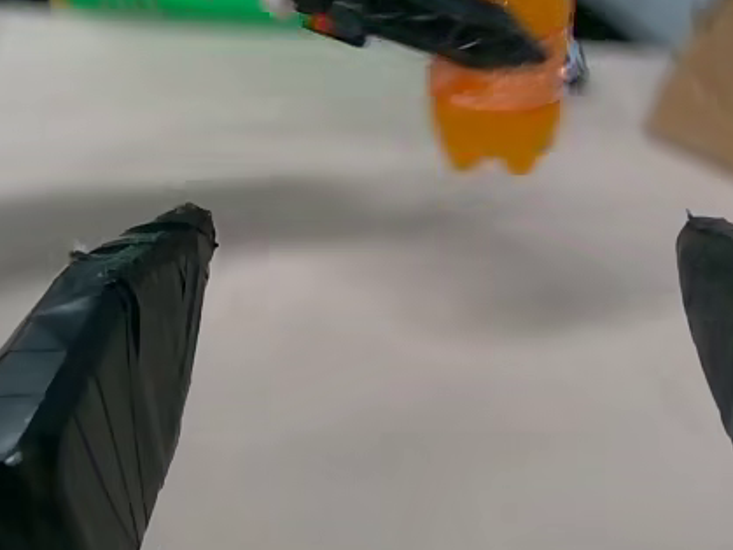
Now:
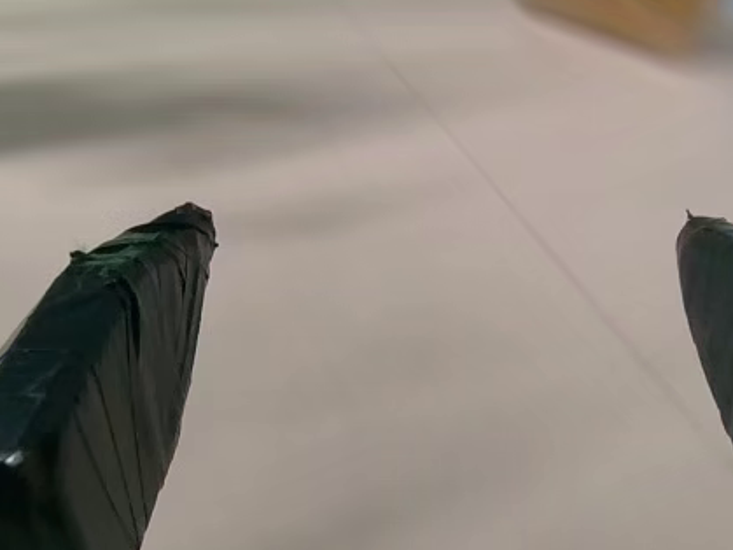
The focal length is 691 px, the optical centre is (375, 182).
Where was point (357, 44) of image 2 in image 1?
hidden
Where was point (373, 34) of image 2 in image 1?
hidden
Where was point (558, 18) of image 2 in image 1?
[682, 149]
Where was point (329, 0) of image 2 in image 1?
hidden
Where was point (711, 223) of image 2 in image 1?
on the gripper
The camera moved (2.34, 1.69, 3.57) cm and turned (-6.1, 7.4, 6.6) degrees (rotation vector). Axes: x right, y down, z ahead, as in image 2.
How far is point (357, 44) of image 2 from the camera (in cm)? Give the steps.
Match in image 1: hidden, so can't triangulate
Depth ≈ 45.2 cm
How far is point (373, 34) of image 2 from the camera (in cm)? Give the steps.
Match in image 1: hidden, so can't triangulate
Depth ≈ 46.9 cm
